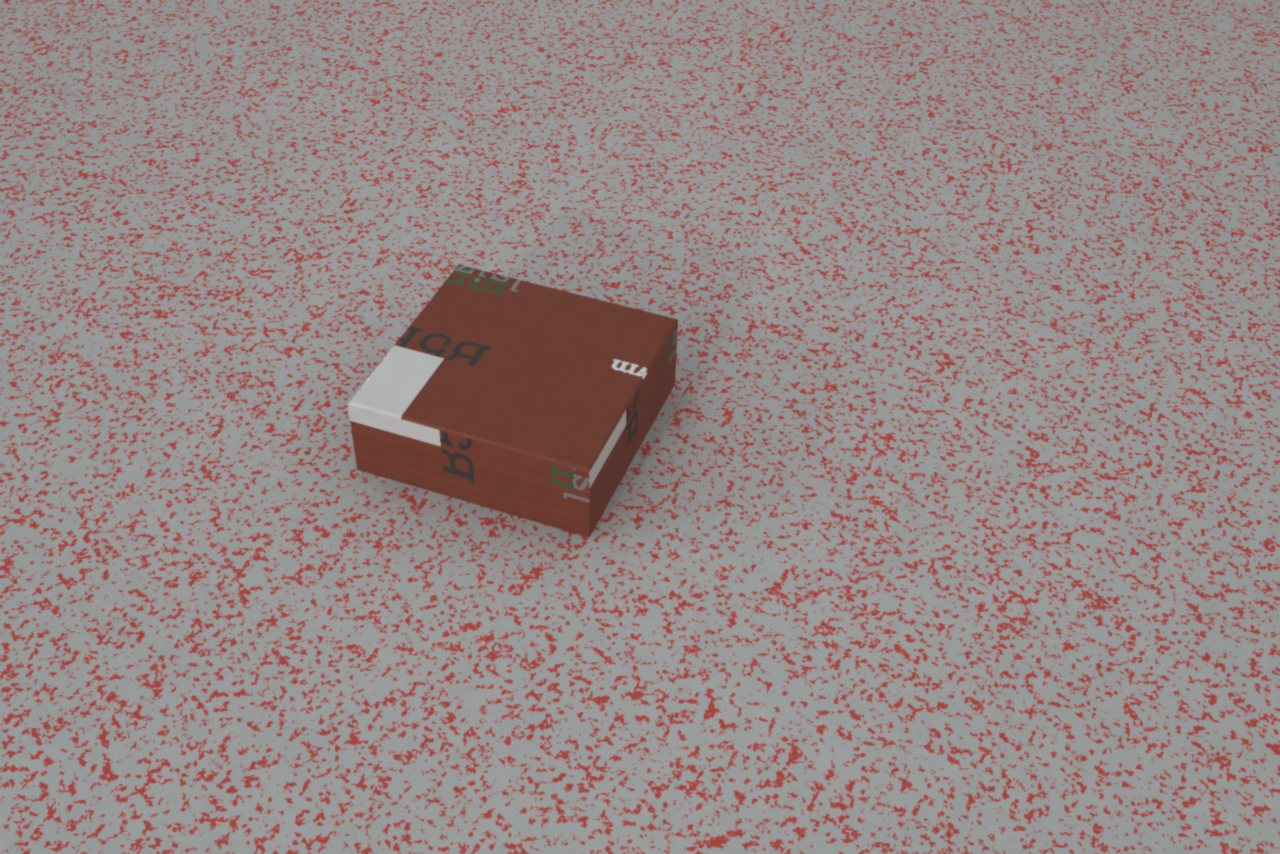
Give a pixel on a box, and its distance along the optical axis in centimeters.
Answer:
[516,398], 46.1 centimeters

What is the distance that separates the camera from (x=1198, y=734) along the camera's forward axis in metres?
0.410

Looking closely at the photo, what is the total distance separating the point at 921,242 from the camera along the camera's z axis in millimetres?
575

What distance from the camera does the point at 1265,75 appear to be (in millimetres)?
675

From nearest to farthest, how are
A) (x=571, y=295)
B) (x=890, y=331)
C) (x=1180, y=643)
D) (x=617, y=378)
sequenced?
(x=1180, y=643)
(x=617, y=378)
(x=571, y=295)
(x=890, y=331)

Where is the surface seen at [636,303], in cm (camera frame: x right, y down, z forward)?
(-0.1, -4.4, 54.4)

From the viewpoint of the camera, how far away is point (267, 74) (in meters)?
0.656

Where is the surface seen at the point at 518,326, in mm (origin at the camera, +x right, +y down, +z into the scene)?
(-39, -32, 487)

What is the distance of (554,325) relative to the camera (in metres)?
0.487

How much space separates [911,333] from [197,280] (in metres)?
0.255

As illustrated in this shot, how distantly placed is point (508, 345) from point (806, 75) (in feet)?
0.830

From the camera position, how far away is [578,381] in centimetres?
46.8

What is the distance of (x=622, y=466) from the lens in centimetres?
47.3

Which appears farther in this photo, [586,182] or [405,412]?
[586,182]

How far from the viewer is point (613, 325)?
48.8 cm

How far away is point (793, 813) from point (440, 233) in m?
0.275

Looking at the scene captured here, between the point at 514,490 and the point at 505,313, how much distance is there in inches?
2.59

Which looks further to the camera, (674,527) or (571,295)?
(571,295)
